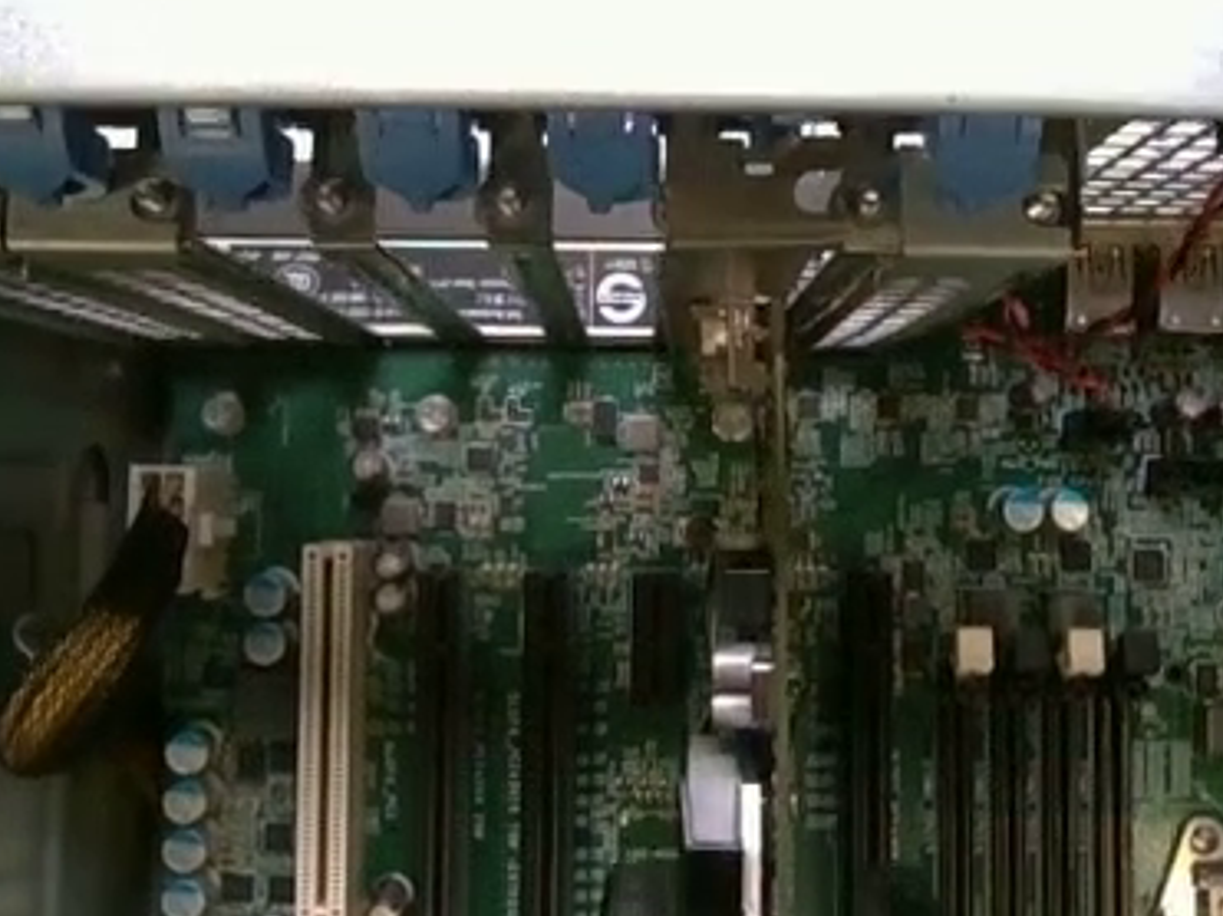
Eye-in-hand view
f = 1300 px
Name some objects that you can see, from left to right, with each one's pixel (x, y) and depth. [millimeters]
- blue plastic clip: [232, 159]; 136 mm
- blue plastic clip: [423, 159]; 136 mm
- blue plastic clip: [608, 159]; 138 mm
- black RAM slot: [657, 598]; 252 mm
- blue plastic clip: [980, 163]; 139 mm

